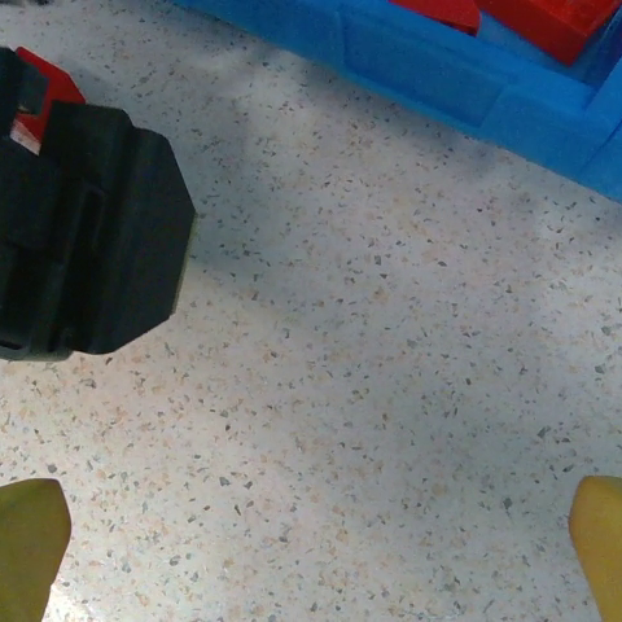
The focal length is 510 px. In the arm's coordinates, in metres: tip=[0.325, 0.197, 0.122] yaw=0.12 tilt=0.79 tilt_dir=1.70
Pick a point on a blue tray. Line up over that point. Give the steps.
Blue tray: pixel (411, 64)
Spot straight below the gripper: (321, 495)
Offset right in the image: about 0.036 m
Offset up in the image: about 0.149 m
Image right, in the arm's axes = (cos(yaw), sin(yaw)) = (cos(0.12), sin(0.12)) = (0.993, 0.120)
Image up, in the arm's axes = (-sin(yaw), cos(yaw)) = (-0.120, 0.993)
Move = offset right * image right + offset up * image up = 0.036 * (0.993, 0.120) + 0.149 * (-0.120, 0.993) = (0.018, 0.152) m
Target = tip + move = (0.325, 0.197) + (0.018, 0.152) = (0.343, 0.349) m
Length of the move = sqrt(0.018^2 + 0.152^2) = 0.153 m
Lined up to begin with (within 0.02 m)? 0.153 >= 0.02, so no
